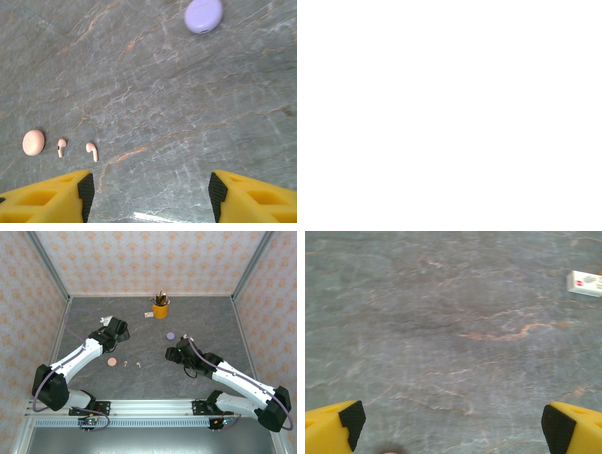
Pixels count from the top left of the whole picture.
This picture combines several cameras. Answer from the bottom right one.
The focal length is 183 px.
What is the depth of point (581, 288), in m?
0.283
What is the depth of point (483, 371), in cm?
24.8
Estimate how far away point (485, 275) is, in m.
0.286
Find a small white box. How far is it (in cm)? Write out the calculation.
Location: (584, 283)
Opposite edges: (582, 294), (586, 273)
Apparent size = √((586 - 582)² + (294 - 273)²) = 21 px
Real size ≈ 3.4 cm
Depth = focal length · real size / apparent size = 183 · 3.4 / 21 = 29.6 cm
